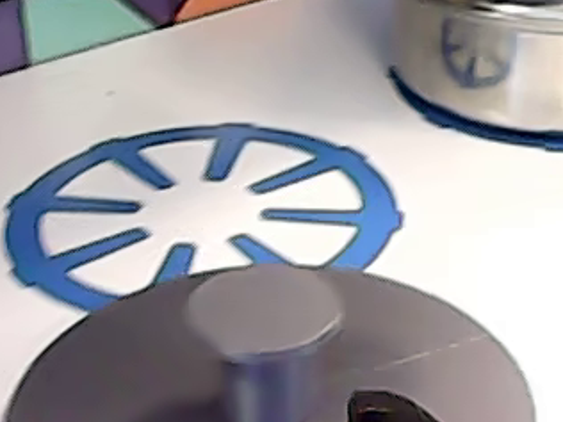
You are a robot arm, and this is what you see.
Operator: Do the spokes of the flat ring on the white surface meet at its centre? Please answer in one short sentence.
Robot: No, the spokes stop short of the centre.
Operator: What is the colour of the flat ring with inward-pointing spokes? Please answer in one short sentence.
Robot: The ring is blue.
Operator: Determine the distance from pixel 399,89 to the round knob located at 261,337. Report lengths in centimeters.
Robot: 17.2cm
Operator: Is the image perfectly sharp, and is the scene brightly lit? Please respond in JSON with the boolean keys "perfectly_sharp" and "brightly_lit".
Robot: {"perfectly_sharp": false, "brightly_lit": true}
Operator: Which is closer to the camera if you compare pixel 350,317 and the round knob located at 261,337?
Robot: The round knob located at 261,337
Operator: If I'm looking through this camera, how far away is pixel 63,129, in centimeters?
Robot: 34.2cm
